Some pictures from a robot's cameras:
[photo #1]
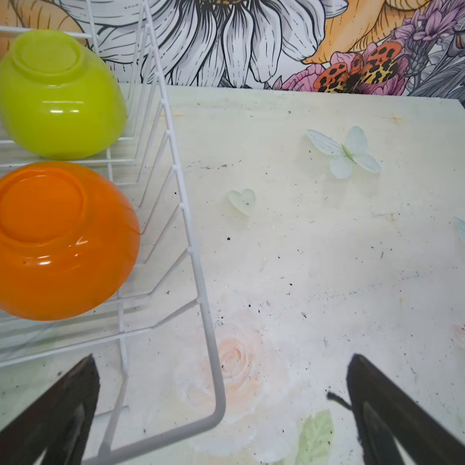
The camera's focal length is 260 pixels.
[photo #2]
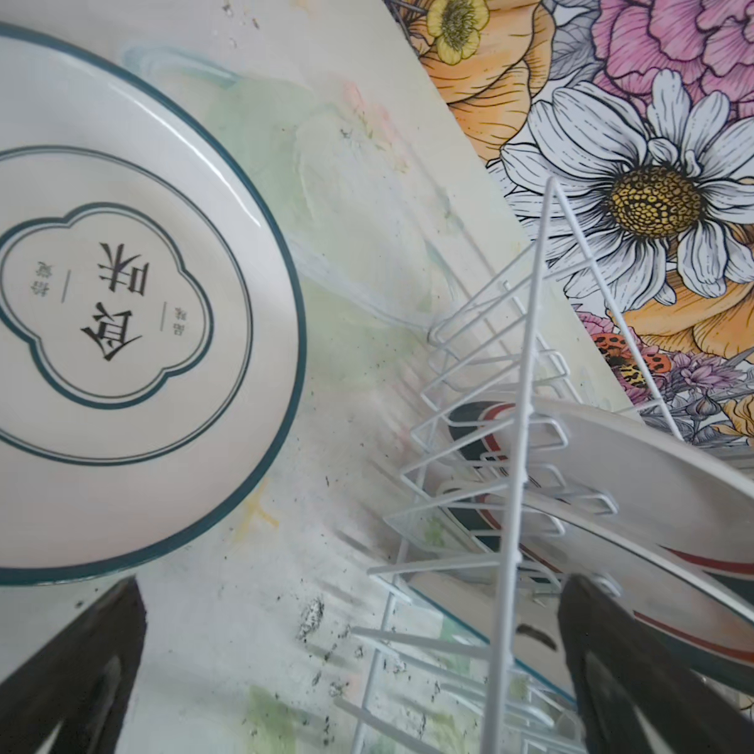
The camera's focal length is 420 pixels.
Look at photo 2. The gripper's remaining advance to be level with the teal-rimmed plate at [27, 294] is 8.1 centimetres.
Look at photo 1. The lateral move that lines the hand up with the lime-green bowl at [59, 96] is 13.3 centimetres to the left.
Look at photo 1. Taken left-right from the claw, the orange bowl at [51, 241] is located 10.5 centimetres to the left.
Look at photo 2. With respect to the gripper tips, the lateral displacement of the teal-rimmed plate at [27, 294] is 11.1 centimetres to the left.
